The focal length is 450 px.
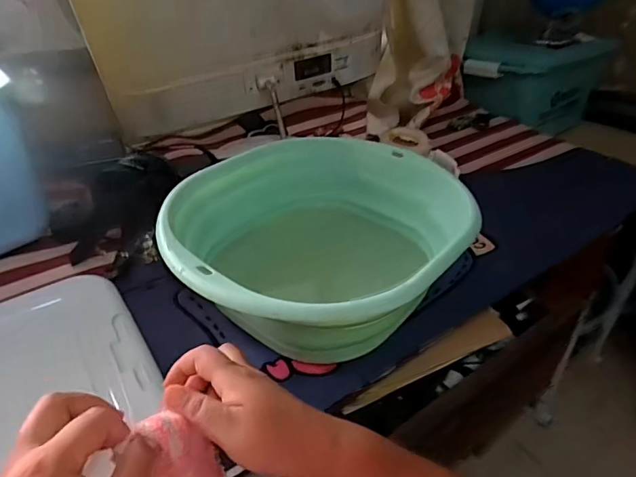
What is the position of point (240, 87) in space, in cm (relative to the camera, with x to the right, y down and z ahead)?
(-13.8, -26.9, 79.7)

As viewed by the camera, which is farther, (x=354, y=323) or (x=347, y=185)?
(x=347, y=185)

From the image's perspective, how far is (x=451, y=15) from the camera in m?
0.981

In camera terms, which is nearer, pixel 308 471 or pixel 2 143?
pixel 308 471

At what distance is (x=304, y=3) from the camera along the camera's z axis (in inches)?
30.57

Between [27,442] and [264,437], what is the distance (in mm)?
145

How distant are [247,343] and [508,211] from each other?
21.77 inches

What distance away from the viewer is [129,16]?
0.681m

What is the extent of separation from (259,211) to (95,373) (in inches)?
10.35

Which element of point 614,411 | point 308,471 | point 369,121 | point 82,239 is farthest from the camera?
point 614,411

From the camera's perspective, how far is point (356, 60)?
33.83 inches

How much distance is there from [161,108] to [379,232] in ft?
1.454

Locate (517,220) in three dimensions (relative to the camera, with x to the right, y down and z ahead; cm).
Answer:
(36.0, -3.2, 81.0)

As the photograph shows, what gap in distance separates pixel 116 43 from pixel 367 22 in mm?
438

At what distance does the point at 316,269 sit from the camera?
603mm

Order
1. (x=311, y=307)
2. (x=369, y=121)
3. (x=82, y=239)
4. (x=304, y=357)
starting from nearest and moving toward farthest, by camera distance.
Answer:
(x=311, y=307), (x=304, y=357), (x=82, y=239), (x=369, y=121)

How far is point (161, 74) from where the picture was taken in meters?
0.740

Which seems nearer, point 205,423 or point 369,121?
point 205,423

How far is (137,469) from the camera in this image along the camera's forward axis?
0.281 meters

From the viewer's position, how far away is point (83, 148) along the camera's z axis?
0.773m

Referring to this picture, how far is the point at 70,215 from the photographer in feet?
2.130

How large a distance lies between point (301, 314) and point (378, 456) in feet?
0.444

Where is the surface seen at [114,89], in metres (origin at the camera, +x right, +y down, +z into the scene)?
(-0.328, -0.241, 0.725)
